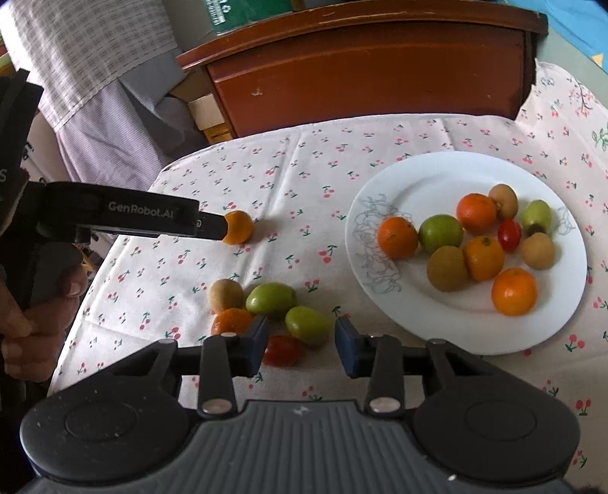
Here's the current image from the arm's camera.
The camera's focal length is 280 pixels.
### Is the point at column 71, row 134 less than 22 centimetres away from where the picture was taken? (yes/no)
No

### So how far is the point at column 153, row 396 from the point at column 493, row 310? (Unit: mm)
Approx. 185 millimetres

